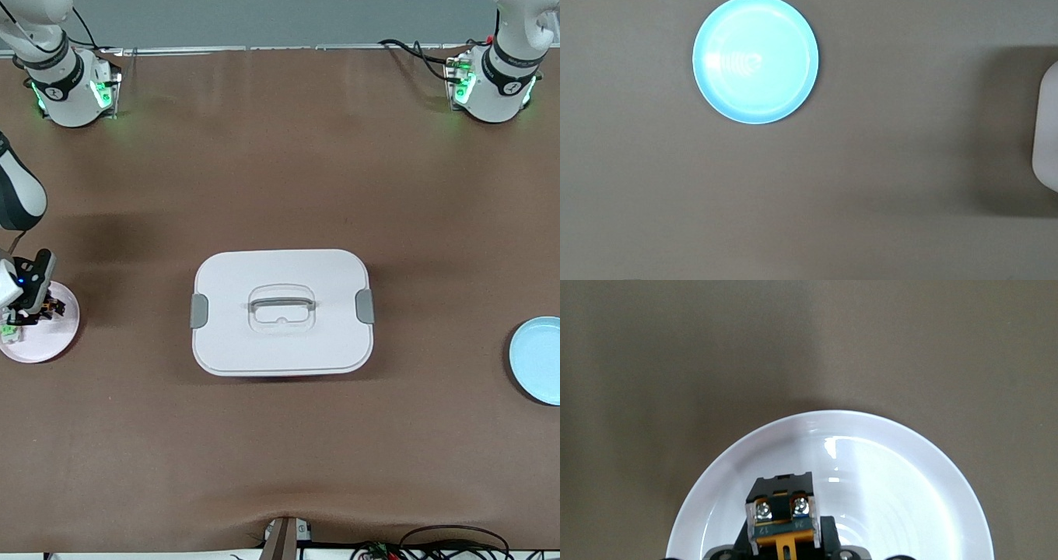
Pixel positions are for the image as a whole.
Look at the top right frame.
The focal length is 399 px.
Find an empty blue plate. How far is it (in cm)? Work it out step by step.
Position in the image: (756, 60)
Endpoints: (692, 59), (819, 59)
Apparent span = 819 - 692 = 127 px
Physical span ≈ 18.5 cm
Depth = focal length × physical span / apparent span = 399 × 18.5 / 127 = 58.1 cm
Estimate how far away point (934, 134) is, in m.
0.60
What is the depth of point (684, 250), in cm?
64.8
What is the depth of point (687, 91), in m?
0.61
